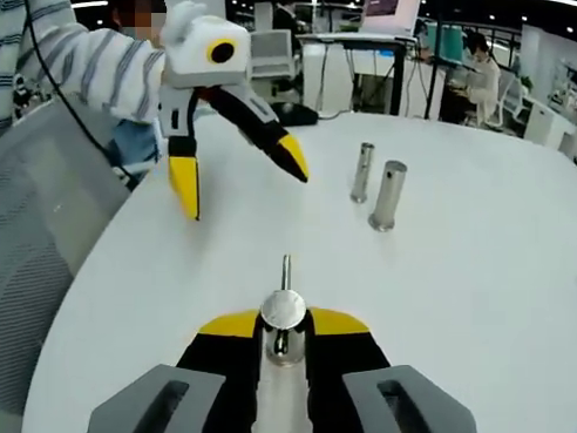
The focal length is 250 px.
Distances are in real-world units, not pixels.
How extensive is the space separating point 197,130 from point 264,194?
0.251 metres

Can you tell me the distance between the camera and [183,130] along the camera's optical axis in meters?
0.182

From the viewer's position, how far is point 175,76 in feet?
0.578

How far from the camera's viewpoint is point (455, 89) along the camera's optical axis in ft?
5.062

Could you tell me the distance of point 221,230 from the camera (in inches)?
8.94

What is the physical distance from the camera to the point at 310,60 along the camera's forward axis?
171.6 cm

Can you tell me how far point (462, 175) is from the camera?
0.297m

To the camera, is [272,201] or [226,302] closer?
[226,302]

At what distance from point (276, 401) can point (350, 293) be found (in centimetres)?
9.4

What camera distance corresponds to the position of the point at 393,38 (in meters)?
0.430

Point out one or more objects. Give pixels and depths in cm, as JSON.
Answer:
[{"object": "upright metal pin", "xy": [285, 310], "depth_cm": 10.4}]

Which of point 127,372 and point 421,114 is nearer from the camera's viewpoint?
point 127,372

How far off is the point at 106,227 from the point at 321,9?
5276 millimetres

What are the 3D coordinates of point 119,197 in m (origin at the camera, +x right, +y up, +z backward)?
(-0.216, 0.021, -0.265)

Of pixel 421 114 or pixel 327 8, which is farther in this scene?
pixel 327 8

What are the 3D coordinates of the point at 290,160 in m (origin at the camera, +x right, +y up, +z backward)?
(0.002, 0.053, -0.230)

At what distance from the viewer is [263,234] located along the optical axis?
0.737ft

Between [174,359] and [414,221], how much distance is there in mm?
243
